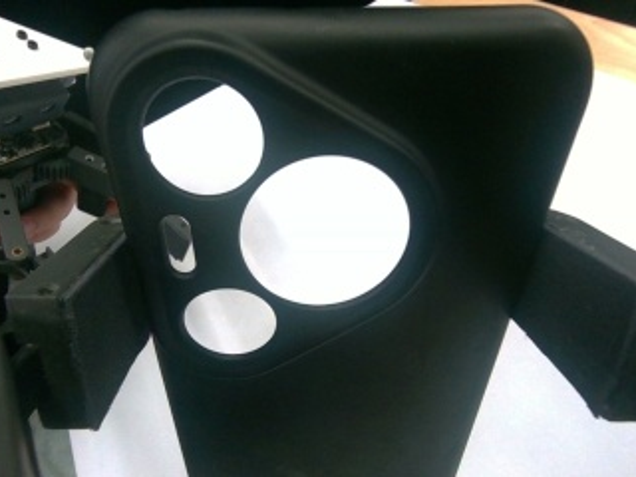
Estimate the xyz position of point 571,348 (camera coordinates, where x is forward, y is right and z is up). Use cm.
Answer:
(7.5, 4.3, -1.9)

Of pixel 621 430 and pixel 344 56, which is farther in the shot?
pixel 621 430

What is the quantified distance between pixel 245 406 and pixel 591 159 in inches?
12.78

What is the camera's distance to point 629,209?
0.287 m

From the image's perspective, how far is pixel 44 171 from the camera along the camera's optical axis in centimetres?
23.4

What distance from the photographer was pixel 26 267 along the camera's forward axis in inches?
7.96

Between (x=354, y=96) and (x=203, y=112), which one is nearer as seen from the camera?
(x=354, y=96)

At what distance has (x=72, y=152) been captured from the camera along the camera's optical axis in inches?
9.48

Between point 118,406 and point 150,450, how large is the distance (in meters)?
0.042

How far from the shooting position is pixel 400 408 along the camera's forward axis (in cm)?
9.7

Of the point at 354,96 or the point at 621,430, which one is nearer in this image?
the point at 354,96

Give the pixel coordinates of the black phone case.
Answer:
(346, 259)

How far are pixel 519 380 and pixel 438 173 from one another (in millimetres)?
209

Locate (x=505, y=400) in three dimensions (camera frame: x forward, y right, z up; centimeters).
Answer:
(23.2, 9.9, -8.6)

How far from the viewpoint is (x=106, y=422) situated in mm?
274

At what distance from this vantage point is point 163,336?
0.082 metres

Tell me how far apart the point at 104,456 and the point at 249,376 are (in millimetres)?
232

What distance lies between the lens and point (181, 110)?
19.36 inches
